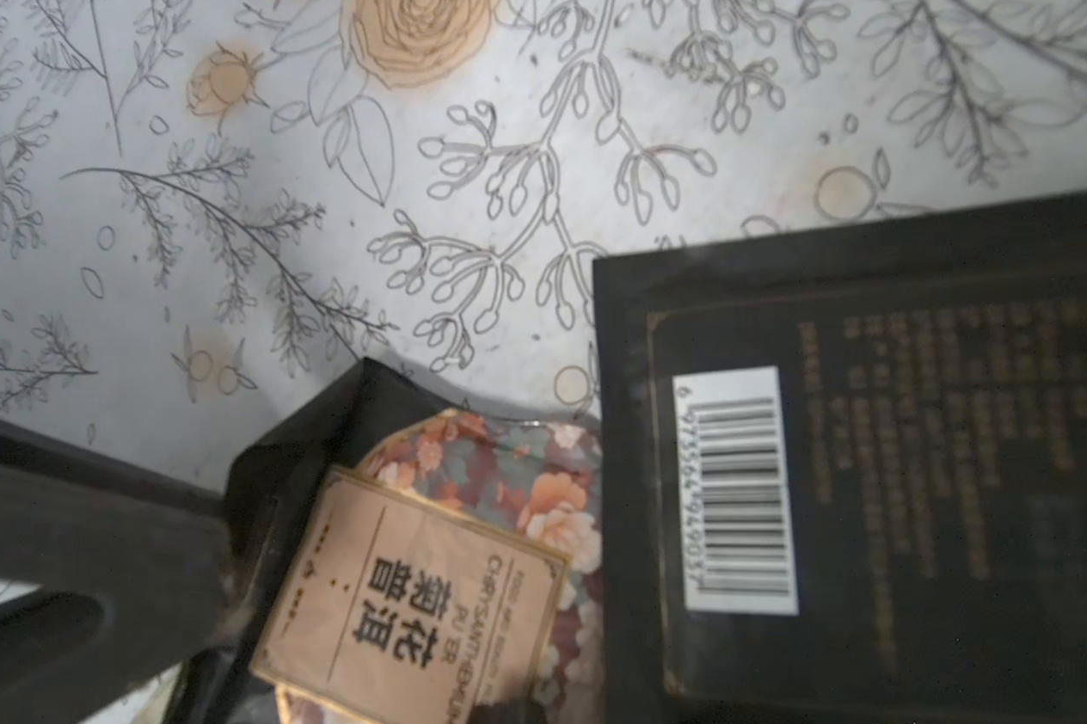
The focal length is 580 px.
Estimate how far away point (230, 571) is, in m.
0.087
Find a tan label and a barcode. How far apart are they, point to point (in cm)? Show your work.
Tan label: pixel (406, 628), depth ≈ 10.1 cm
Barcode: pixel (727, 406), depth ≈ 9.6 cm
Gap across the image ≈ 6.5 cm
Depth gap = 10.1 − 9.6 = 0.5 cm
Total distance = √(gap across the image² + depth gap²) = √(6.5² + 0.5²) = 6.5 cm
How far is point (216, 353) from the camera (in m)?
0.136
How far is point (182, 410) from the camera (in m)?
0.137
